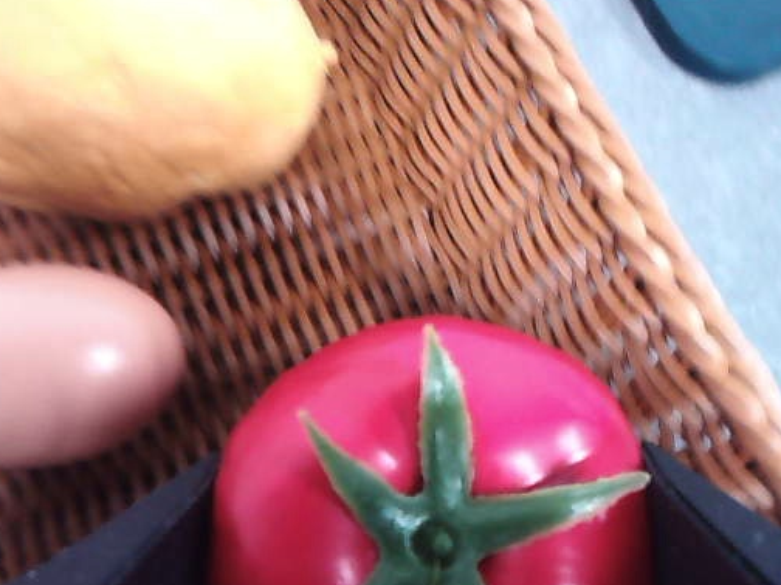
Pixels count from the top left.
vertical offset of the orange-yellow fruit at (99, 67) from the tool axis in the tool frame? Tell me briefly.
The orange-yellow fruit at (99, 67) is 6.5 centimetres up.

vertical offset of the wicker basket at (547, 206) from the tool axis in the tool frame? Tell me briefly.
The wicker basket at (547, 206) is 3.4 centimetres up.

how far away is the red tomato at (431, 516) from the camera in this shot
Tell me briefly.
Maybe 10.6 centimetres.

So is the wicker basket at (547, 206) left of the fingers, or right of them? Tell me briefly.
Right for the wicker basket at (547, 206).

